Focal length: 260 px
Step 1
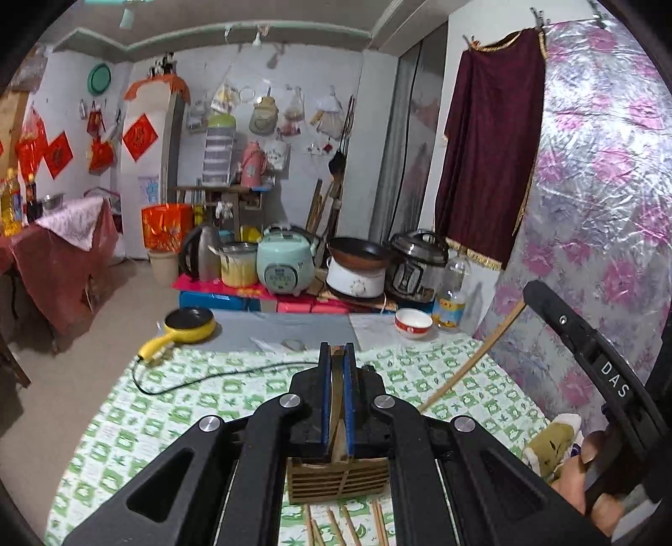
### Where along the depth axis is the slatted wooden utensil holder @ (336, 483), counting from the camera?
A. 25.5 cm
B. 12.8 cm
A.

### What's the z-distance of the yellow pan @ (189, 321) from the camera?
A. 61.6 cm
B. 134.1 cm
A.

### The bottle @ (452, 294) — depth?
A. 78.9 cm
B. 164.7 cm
A.

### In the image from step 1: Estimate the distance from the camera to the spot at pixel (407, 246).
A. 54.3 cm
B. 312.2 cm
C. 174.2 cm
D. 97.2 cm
D.

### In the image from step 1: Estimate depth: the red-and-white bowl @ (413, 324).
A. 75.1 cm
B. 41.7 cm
A.

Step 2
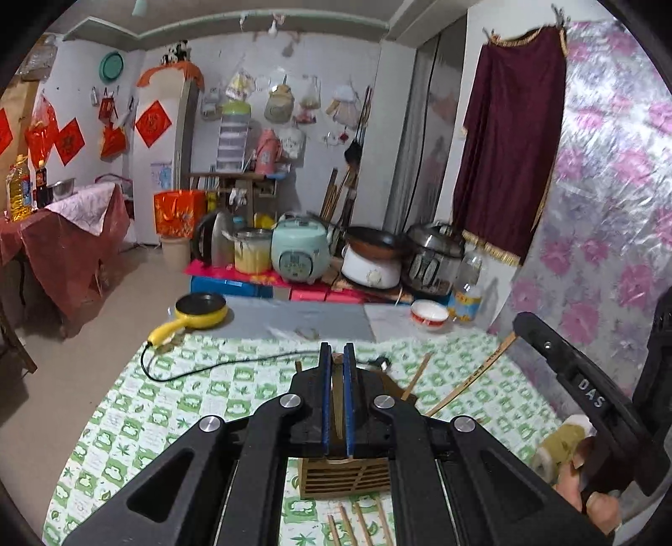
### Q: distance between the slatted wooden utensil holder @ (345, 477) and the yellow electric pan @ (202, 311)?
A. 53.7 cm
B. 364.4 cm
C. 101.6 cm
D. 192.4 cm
A.

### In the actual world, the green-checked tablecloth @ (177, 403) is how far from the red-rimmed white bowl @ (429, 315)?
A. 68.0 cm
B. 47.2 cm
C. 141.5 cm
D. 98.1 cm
A.

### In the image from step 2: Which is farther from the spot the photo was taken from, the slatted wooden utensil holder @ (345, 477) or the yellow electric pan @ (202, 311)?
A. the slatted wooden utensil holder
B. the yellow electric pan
B.

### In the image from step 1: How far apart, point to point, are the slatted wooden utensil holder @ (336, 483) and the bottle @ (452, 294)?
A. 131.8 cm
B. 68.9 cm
B.

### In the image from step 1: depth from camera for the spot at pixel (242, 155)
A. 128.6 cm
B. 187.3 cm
B.

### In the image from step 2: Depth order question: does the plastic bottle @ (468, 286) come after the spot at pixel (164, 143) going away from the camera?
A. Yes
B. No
B.

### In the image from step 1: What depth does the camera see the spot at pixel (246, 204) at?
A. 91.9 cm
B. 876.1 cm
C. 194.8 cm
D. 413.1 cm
C.

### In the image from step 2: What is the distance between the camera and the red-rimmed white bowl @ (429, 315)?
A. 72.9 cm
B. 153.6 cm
A.

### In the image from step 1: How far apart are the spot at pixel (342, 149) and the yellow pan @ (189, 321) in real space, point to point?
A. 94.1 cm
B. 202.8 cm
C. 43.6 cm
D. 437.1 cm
B.

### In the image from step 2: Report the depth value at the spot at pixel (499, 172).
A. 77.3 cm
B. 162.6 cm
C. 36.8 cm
A.

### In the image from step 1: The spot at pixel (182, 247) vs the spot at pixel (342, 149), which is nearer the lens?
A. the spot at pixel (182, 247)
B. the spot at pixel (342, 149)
A.

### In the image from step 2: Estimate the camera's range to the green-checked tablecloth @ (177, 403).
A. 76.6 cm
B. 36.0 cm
B.

